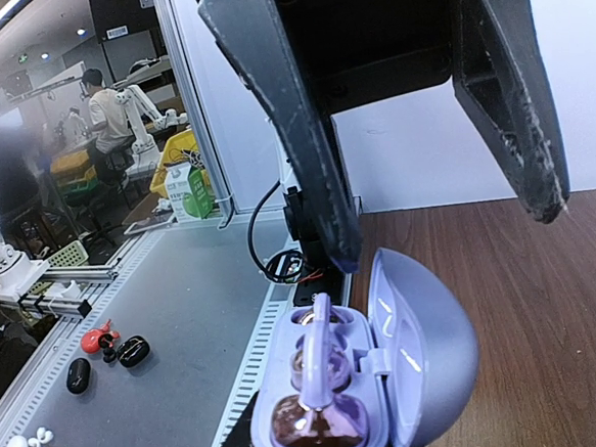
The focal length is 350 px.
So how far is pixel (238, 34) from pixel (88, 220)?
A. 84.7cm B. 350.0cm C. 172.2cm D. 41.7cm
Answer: B.
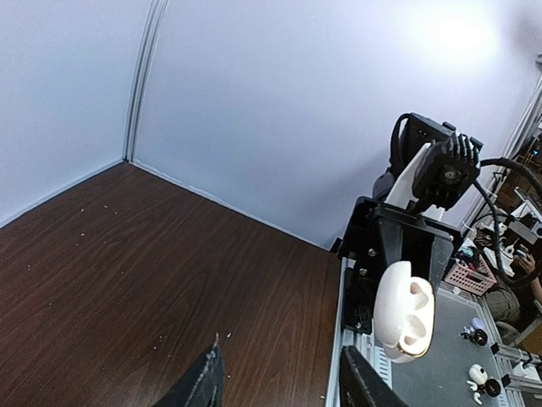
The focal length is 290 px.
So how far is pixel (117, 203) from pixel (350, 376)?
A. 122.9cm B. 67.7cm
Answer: B.
